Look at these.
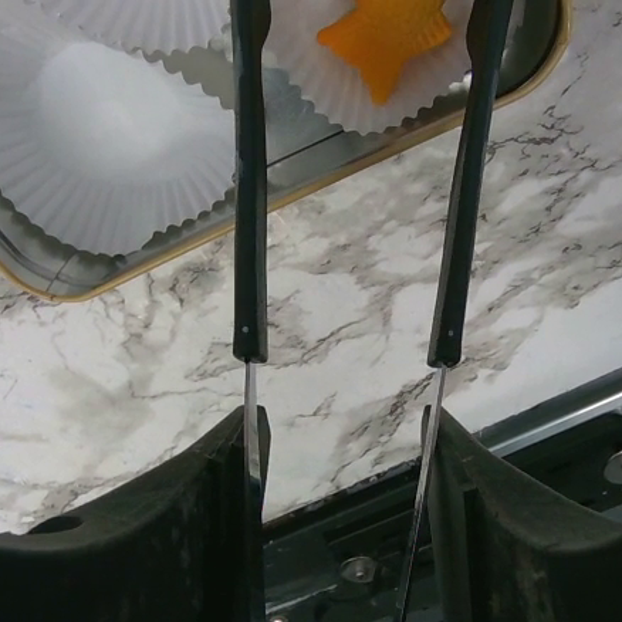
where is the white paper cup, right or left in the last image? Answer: left
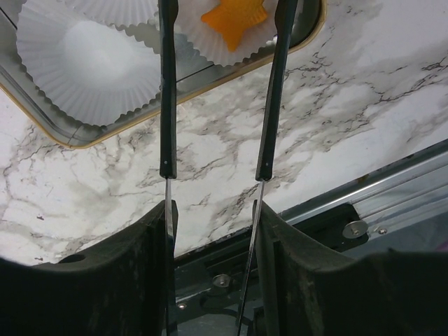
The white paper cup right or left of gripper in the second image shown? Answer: left
